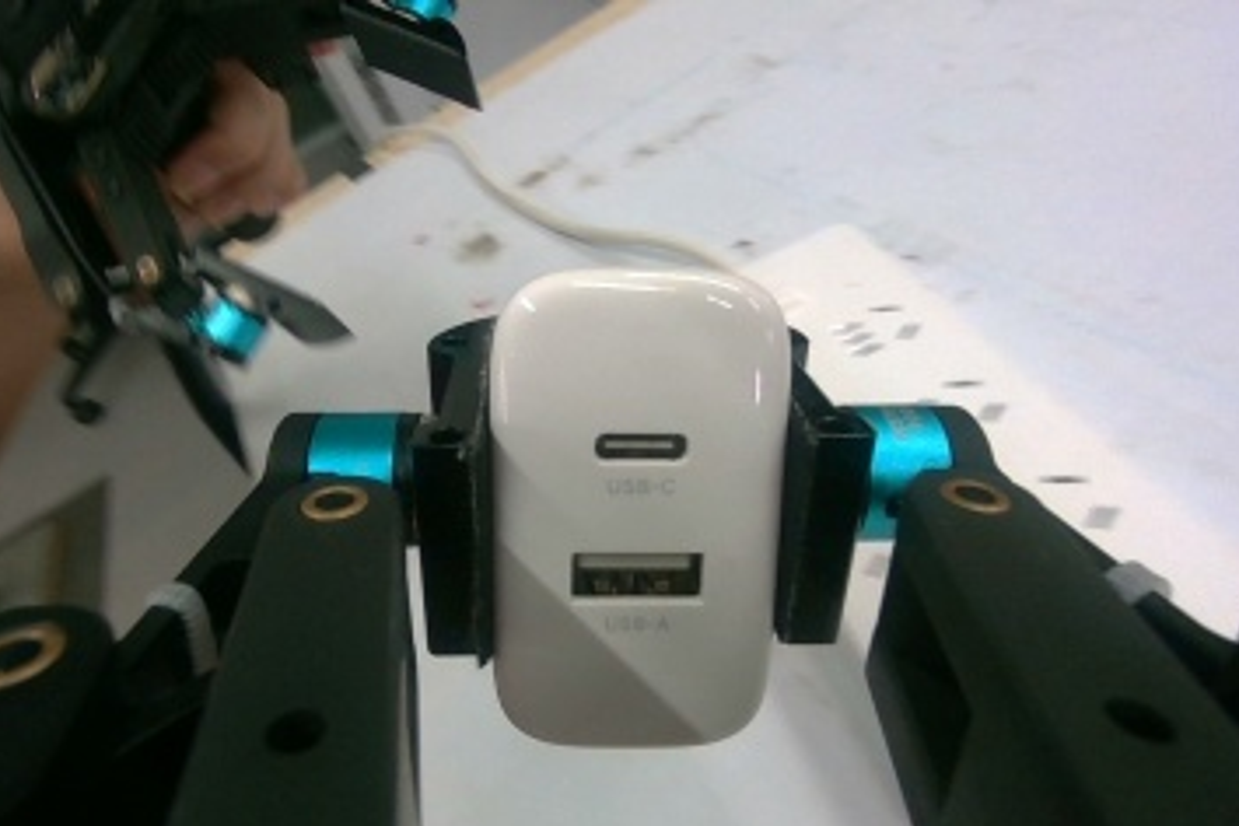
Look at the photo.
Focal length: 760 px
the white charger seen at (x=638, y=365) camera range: 0.09 m
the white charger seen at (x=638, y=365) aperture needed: 0.03 m
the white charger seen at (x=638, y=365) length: 0.06 m
